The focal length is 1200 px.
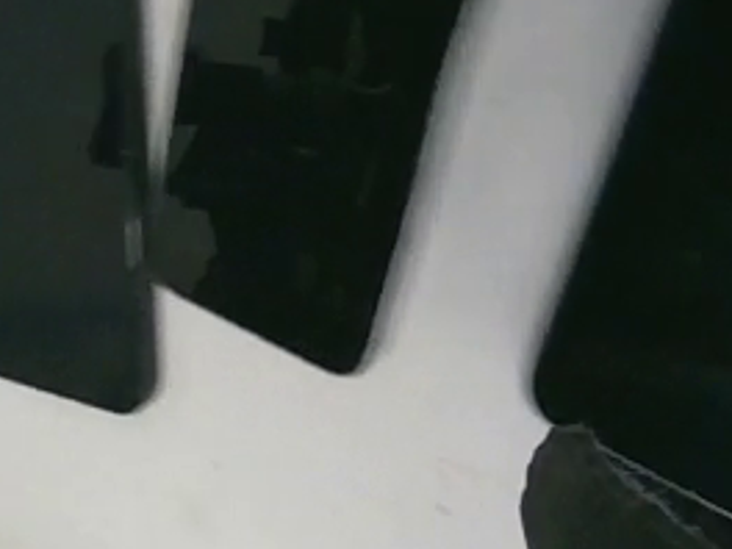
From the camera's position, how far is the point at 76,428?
36.3cm

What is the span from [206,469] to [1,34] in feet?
0.444

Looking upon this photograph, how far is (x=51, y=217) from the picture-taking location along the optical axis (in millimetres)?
332

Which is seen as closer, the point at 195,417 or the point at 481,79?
the point at 481,79

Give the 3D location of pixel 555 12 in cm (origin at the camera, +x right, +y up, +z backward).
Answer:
(3.8, 5.4, -25.7)

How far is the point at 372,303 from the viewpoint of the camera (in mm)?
294

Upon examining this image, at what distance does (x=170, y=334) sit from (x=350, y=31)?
0.344 ft

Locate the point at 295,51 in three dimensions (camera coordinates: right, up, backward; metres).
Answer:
(-0.017, 0.052, -0.282)

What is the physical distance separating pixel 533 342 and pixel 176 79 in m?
0.110

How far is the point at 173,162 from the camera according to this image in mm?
308

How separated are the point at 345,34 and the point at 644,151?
2.79 inches

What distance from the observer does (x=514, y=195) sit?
27.4 centimetres

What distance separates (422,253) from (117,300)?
9.3cm

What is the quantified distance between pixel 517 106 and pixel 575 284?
41 millimetres

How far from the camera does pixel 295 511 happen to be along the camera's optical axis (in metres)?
0.331

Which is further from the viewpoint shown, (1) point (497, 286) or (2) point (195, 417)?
(2) point (195, 417)

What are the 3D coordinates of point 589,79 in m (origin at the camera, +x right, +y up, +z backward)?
(0.045, 0.040, -0.259)

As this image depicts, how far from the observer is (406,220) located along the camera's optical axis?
0.288 metres

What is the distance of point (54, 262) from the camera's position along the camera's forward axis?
1.104 ft

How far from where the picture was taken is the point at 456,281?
28.7 cm

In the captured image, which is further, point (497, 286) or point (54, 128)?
point (54, 128)
